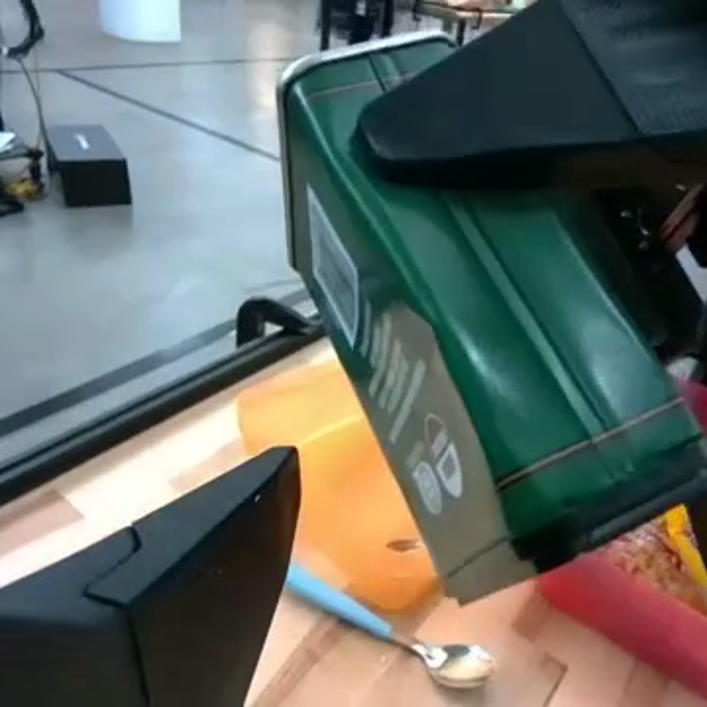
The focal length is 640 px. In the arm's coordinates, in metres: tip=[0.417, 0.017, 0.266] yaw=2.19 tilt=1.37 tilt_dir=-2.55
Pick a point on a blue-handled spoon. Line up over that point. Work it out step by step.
Blue-handled spoon: pixel (460, 664)
Spot straight below the gripper: (496, 470)
Error right in the image: about 0.045 m (measured parallel to the ground, though from here the point appears left of the landing spot)
Error up in the image: about 0.140 m (measured parallel to the ground, though from here the point appears below the landing spot)
Image right, in the arm's axes = (cos(yaw), sin(yaw)) = (cos(2.19), sin(2.19)) = (-0.580, 0.814)
Image up, in the arm's axes = (-sin(yaw), cos(yaw)) = (-0.814, -0.580)
Move = error right * image right + error up * image up = 0.045 * (-0.580, 0.814) + 0.140 * (-0.814, -0.580) = (-0.140, -0.045) m
Target = tip + move = (0.417, 0.017) + (-0.140, -0.045) = (0.277, -0.028) m
Length of the move = sqrt((-0.140)^2 + (-0.045)^2) = 0.147 m
Already lined up (within 0.02 m)? 0.147 >= 0.02, so no
